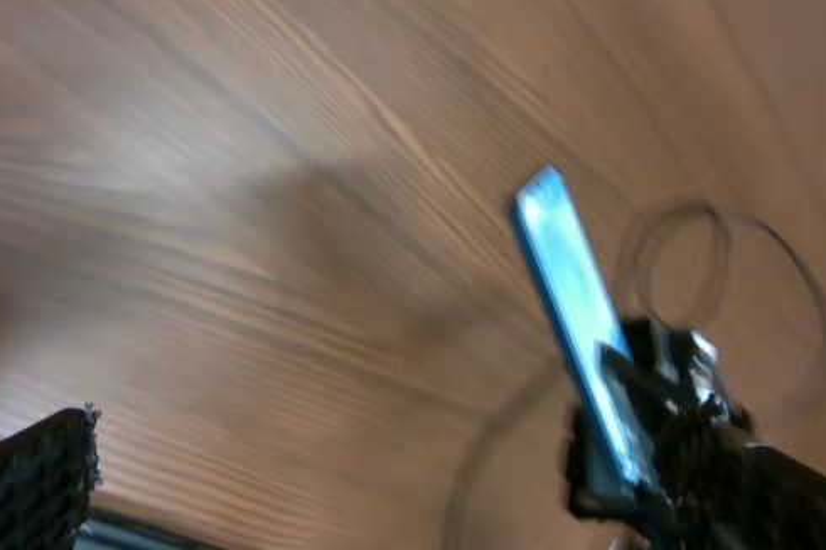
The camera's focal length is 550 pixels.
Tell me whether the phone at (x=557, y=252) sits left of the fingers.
No
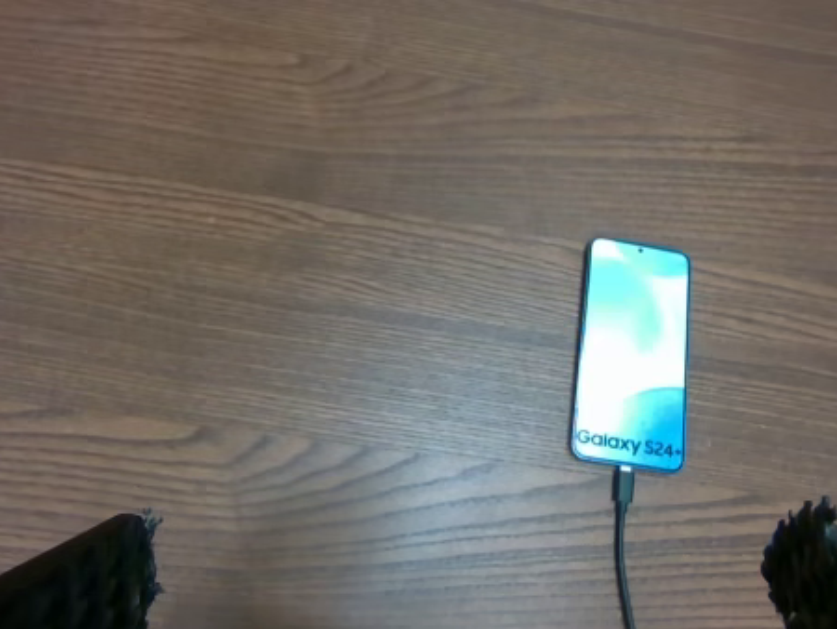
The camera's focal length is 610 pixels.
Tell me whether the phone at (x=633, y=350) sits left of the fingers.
No
